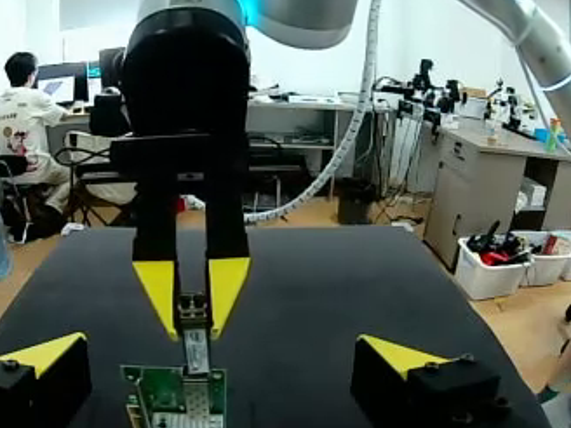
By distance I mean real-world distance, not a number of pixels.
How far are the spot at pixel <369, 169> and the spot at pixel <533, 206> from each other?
134cm
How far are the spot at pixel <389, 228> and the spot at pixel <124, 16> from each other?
285cm
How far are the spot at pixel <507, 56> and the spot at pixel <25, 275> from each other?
418cm
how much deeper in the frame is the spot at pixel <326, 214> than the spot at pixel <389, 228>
191cm
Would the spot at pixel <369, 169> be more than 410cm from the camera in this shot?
no
